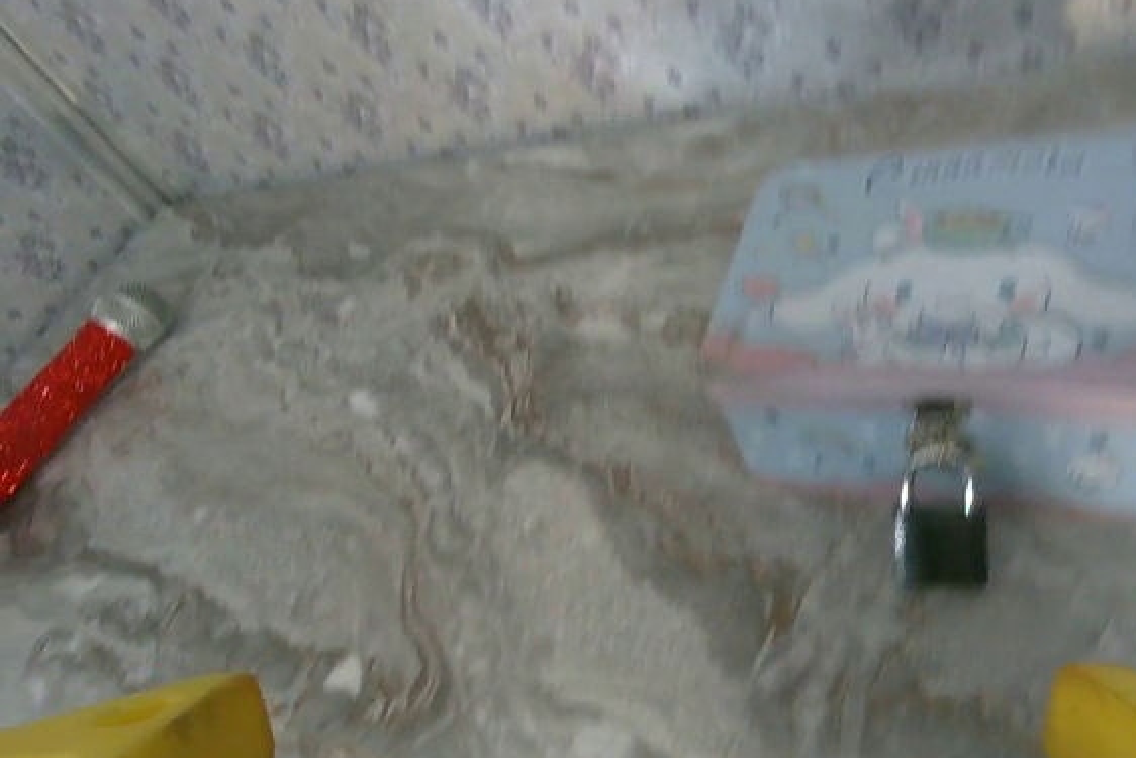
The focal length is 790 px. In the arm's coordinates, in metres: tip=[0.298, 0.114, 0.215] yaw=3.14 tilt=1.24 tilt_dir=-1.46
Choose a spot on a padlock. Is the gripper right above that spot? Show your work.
Padlock: at (942, 522)
Spot straight below the gripper: below the picture
Offset right in the picture ~ 0.054 m
Offset up in the picture ~ 0.127 m
Picture right, in the arm's axes = (cos(yaw), sin(yaw)) = (cos(3.14), sin(3.14)) = (-1.000, 0.002)
Picture up, in the arm's axes = (-sin(yaw), cos(yaw)) = (-0.002, -1.000)
Move = offset right * picture right + offset up * picture up = 0.054 * (-1.000, 0.002) + 0.127 * (-0.002, -1.000) = (-0.054, -0.127) m
Goal = tip + move = (0.298, 0.114) + (-0.054, -0.127) = (0.244, -0.013) m
Distance to move = sqrt((-0.054)**2 + (-0.127)**2) = 0.138 m
Lined up (within 0.02 m)? 0.138 >= 0.02, so no
